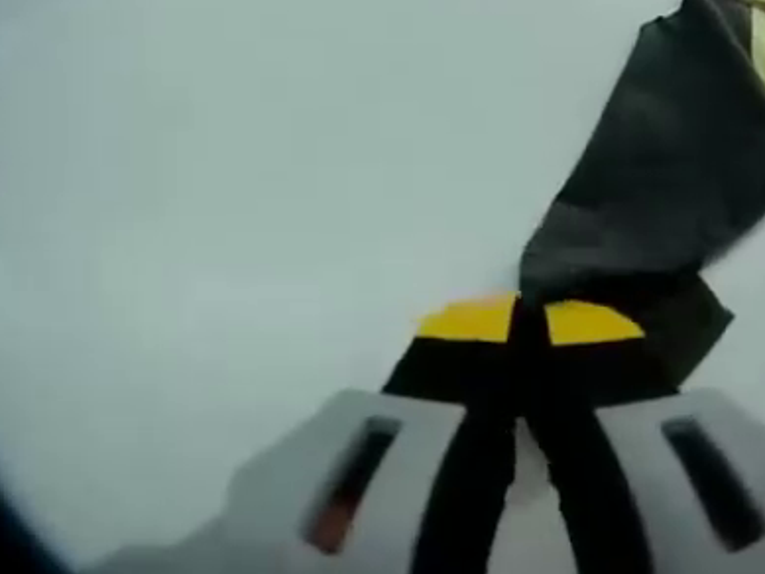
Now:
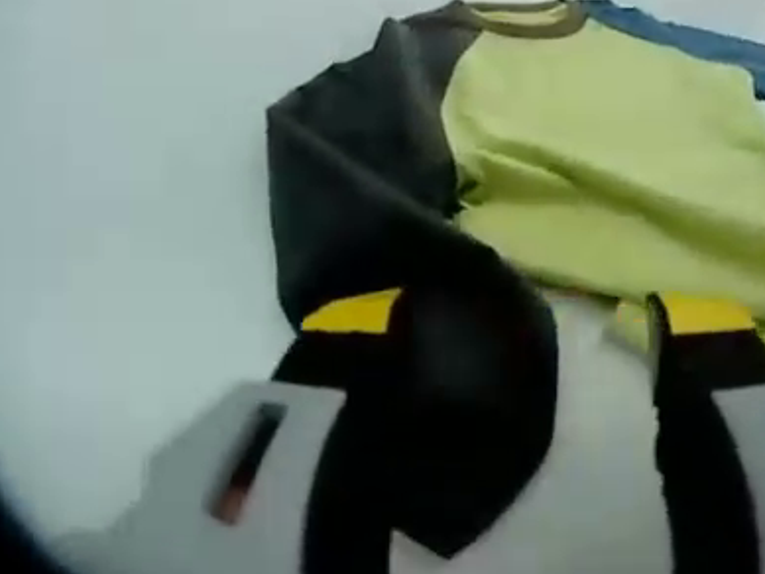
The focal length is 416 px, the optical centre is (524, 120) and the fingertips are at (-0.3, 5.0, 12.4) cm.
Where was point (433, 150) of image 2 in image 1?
out of view
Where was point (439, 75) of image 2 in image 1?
[744, 42]
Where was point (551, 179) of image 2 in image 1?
out of view
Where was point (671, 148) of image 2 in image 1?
out of view
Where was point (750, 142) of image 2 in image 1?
out of view
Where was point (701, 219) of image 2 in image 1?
out of view
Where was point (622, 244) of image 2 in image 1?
out of view
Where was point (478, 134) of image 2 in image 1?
out of view
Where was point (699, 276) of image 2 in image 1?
out of view
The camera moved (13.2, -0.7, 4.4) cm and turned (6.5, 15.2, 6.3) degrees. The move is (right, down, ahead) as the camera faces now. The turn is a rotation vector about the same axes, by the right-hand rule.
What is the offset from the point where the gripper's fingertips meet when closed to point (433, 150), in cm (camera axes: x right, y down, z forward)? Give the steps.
In image 1: out of view, so can't triangulate
Estimated depth ≈ 19.8 cm
Right of the camera = (x - centre x) · depth / focal length = (433 - 524) · 19.8 / 416 = -4.3 cm
Down from the camera = (y - centre y) · depth / focal length = (150 - 120) · 19.8 / 416 = 1.4 cm
From the fingertips = (right, down, depth) - fingertips = (-4.3, 1.4, 19.8) - (-0.3, 5.0, 12.4) = (-4.0, -3.6, 7.4) cm
Between the fingers? no
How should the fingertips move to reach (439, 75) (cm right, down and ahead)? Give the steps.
In image 1: (744, 42)
Lens distortion: too large to triangulate
Estimated depth ≈ 26.3 cm
Right of the camera = (x - centre x) · depth / focal length = (439 - 524) · 26.3 / 416 = -5.4 cm
Down from the camera = (y - centre y) · depth / focal length = (75 - 120) · 26.3 / 416 = -2.8 cm
From the fingertips = (right, down, depth) - fingertips = (-5.4, -2.8, 26.3) - (-0.3, 5.0, 12.4) = (-5.1, -7.8, 13.9) cm
Between the fingers? no
